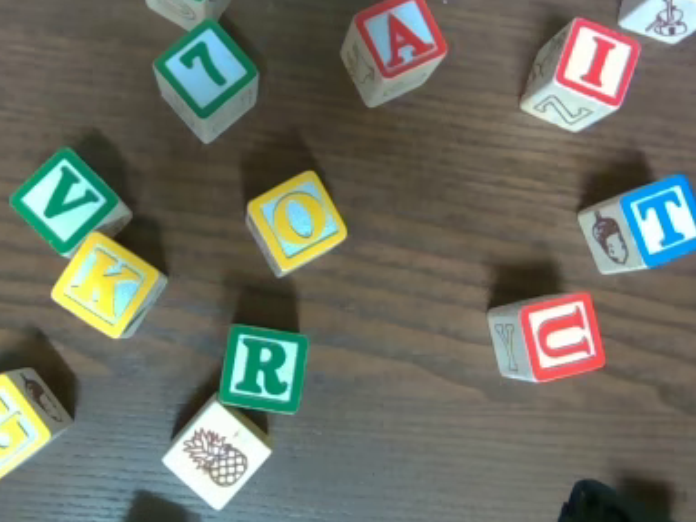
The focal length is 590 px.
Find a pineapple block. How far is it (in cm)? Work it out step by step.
Location: (220, 448)
Edge pixels: (187, 486), (246, 419)
Size in pixels = sqrt((246 - 187)^2 + (486 - 419)^2) = 89 px
Physical size: about 3.3 cm
Depth = focal length * physical size / size in pixels = 590 * 3.3 / 89 = 21.9 cm
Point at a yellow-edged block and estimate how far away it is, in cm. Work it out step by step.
Location: (297, 226)
Edge pixels: (257, 243), (331, 204)
Size in pixels = sqrt((331 - 257)^2 + (243 - 204)^2) = 84 px
Physical size: about 3.2 cm
Depth = focal length * physical size / size in pixels = 590 * 3.2 / 84 = 22.5 cm
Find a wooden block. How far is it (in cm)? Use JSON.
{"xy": [9, 417], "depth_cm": 21.4}
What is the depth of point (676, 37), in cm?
26.1
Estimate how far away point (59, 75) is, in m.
0.250
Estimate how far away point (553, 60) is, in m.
0.240
